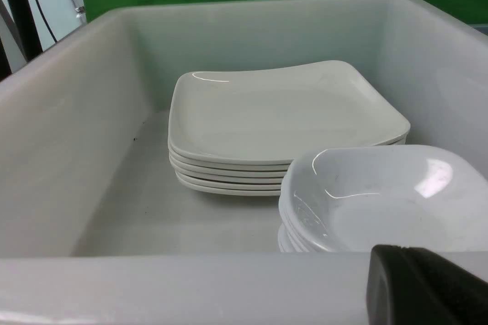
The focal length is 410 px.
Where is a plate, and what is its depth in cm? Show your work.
Location: (256, 116)
Edges: (169, 123), (391, 105)
Size in pixels = √((391 − 169)² + (123 − 105)²) = 223 px
True size ≈ 23.1 cm
Depth = focal length × true size ÷ size in pixels = 410 × 23.1 ÷ 223 = 42.5 cm
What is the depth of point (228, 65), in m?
0.576
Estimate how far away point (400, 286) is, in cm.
9.3
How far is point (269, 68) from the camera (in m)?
0.577
